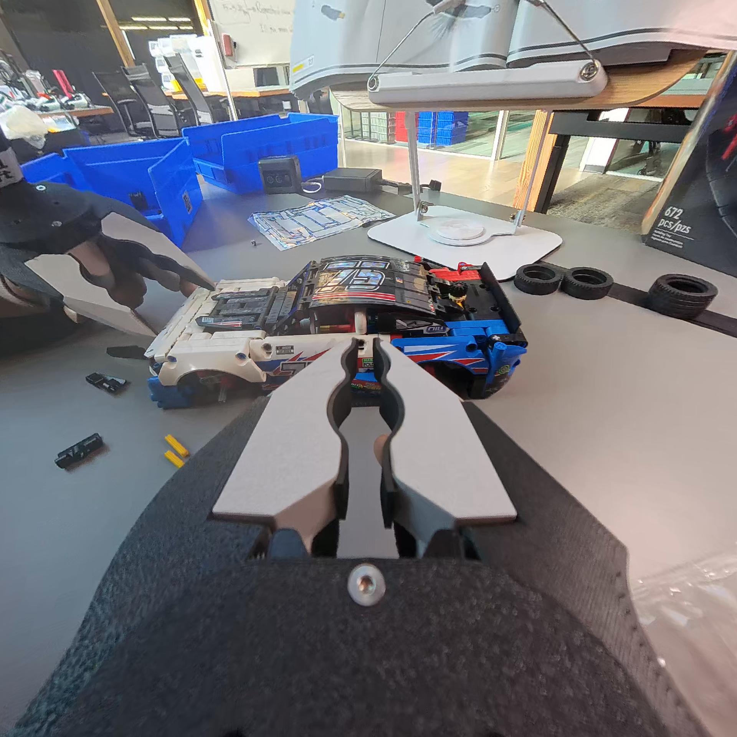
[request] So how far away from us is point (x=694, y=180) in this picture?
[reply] ~319mm.
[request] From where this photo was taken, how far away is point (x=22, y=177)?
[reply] ~242mm.
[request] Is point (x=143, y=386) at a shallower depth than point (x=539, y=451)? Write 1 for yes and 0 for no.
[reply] 0
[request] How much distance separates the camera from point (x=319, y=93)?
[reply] ~3006mm.
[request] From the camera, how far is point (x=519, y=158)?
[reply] ~3499mm.
